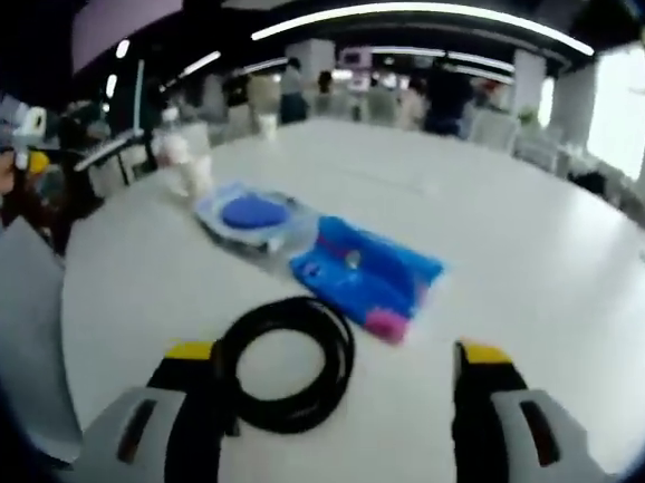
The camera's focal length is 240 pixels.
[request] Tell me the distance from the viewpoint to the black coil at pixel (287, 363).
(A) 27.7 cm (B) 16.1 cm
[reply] (B) 16.1 cm
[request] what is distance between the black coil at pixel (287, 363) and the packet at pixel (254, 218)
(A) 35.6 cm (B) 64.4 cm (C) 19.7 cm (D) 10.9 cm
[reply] (C) 19.7 cm
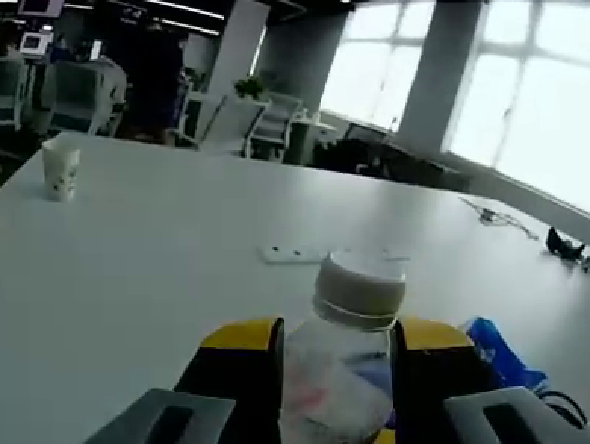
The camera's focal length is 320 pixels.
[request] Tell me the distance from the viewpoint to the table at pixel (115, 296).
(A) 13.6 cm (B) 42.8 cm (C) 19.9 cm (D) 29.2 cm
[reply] (D) 29.2 cm
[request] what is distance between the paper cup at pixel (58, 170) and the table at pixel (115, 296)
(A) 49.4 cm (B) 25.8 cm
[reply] (B) 25.8 cm
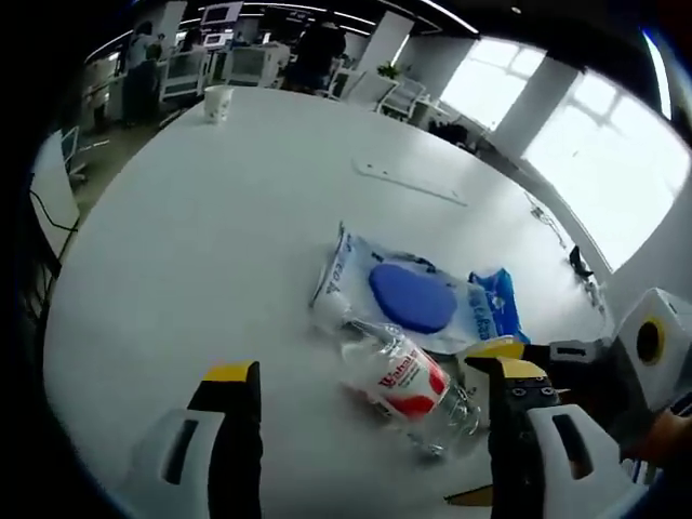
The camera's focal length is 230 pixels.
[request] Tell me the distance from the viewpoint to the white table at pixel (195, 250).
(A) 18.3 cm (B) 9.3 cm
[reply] (A) 18.3 cm
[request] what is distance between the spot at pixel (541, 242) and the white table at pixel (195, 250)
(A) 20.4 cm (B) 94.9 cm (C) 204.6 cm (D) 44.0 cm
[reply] (B) 94.9 cm
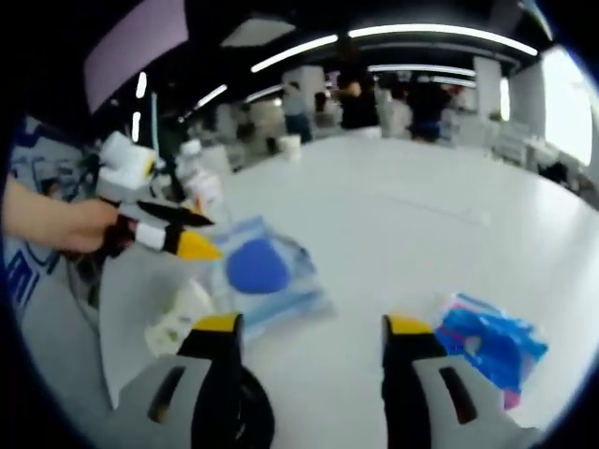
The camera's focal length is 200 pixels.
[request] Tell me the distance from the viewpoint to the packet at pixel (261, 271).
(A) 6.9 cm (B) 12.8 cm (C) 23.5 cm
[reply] (C) 23.5 cm
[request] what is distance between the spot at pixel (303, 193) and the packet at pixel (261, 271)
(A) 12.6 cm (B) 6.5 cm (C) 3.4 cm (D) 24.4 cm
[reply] (D) 24.4 cm
